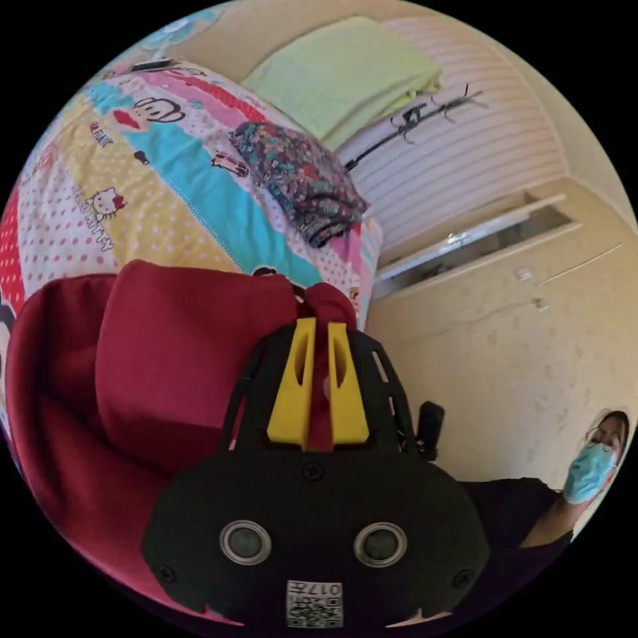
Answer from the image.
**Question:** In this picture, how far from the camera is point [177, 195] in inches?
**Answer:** 7.3 in from the camera.

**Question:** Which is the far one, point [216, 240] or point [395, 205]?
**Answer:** Looks like point [395, 205].

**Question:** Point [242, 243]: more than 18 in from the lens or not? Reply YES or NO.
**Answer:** NO

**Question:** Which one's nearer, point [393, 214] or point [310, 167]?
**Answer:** I'd say point [310, 167].

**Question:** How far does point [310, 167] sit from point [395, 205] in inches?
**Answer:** ~83.3 in

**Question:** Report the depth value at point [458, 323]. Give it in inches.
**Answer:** I'd say 41.0 in.

